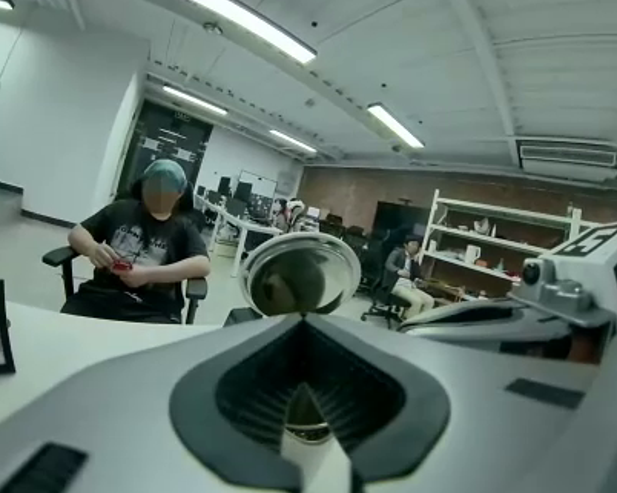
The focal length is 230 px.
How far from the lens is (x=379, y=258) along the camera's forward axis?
382.7 centimetres

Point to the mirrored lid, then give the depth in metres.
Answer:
(301, 271), 0.252 metres

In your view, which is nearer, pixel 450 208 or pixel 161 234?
pixel 161 234

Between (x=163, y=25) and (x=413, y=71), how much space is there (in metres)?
3.10

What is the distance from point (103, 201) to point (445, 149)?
6103 millimetres

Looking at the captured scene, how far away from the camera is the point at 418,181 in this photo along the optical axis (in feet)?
13.27

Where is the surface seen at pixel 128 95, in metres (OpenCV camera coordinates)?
(-2.699, -2.114, 2.422)

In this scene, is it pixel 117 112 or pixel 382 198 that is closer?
pixel 117 112

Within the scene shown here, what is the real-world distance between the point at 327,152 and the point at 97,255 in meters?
4.80

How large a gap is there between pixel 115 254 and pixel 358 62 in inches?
108.44

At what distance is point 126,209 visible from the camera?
92.2 centimetres

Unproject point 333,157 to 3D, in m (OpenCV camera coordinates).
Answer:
(0.579, -1.982, 4.908)

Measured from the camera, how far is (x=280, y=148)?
16.032 feet

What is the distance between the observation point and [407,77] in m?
2.05

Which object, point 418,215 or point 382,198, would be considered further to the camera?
point 382,198

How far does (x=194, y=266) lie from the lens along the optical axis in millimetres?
960

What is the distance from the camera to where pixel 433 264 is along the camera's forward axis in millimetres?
3759

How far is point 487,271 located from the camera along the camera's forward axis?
8.933 feet
